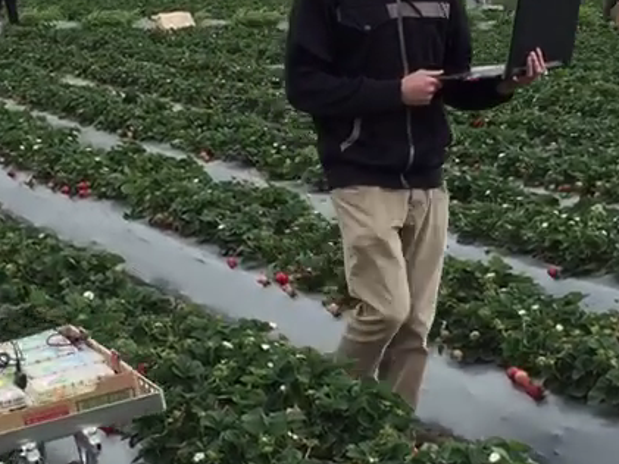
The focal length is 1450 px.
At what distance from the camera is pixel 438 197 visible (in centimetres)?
510

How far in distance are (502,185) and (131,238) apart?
2.41 metres

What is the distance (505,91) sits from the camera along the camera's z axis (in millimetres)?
4762

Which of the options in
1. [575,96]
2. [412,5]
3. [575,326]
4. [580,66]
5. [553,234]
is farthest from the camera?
[580,66]

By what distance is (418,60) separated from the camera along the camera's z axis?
16.1ft

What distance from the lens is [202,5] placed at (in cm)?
3031

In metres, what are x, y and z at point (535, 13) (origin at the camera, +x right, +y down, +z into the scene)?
(0.70, -0.68, 4.53)

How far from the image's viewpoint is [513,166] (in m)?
10.3

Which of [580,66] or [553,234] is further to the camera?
[580,66]

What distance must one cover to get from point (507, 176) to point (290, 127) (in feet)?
8.42

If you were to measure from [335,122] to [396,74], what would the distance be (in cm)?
26

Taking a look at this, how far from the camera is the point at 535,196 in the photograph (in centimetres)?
920

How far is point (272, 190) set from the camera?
9.00 meters

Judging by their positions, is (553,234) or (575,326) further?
(553,234)

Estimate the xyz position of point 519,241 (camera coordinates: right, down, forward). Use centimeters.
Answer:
(115, 5, 796)

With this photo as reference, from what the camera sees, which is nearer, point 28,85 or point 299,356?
point 299,356

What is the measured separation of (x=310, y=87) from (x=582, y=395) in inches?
69.6

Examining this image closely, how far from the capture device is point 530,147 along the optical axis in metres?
11.0

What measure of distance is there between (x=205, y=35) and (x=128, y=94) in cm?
755

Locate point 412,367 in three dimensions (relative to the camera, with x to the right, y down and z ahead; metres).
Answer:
(0.38, 0.50, 5.34)

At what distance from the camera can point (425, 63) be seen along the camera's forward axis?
493 centimetres

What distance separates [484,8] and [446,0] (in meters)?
20.7

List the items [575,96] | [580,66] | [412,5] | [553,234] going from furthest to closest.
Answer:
1. [580,66]
2. [575,96]
3. [553,234]
4. [412,5]
